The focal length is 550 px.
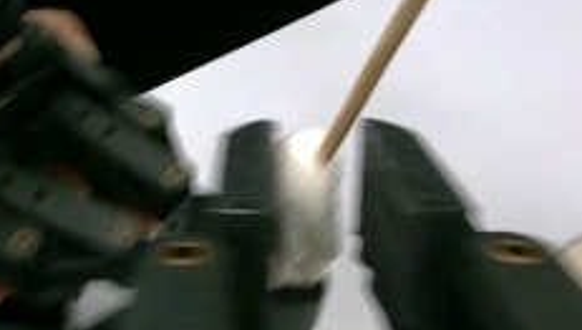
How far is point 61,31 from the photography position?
0.535ft

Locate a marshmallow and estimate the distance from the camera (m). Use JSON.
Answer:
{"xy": [306, 205], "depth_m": 0.095}

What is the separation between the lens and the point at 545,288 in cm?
6.3

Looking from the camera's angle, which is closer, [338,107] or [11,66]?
[11,66]

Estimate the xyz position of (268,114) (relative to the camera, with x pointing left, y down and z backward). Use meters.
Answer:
(0.016, -0.035, -0.377)

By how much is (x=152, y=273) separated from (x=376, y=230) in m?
0.035

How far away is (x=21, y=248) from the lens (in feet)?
0.417

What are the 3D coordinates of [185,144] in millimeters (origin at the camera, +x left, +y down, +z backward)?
(74, -14, -382)

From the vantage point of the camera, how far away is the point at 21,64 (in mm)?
148

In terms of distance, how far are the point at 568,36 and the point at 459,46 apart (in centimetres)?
6.3

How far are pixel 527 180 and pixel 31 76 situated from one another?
0.701 feet

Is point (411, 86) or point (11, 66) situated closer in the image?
point (11, 66)

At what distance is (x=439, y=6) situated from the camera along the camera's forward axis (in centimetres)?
41.2

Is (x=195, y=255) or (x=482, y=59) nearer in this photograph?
(x=195, y=255)

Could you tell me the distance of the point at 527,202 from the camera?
0.248 metres

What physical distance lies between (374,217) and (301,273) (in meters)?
0.017

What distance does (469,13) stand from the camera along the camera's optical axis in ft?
1.275

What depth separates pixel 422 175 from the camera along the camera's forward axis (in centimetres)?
8.2
